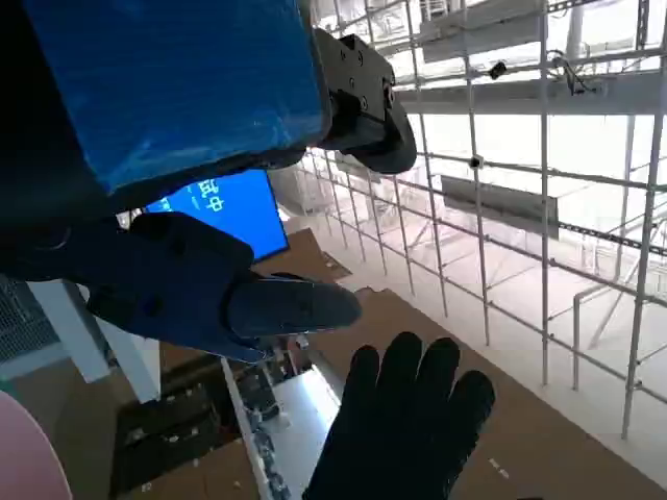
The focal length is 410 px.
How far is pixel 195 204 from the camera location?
46.04 inches

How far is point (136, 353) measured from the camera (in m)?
1.012

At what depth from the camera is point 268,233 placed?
1297 millimetres
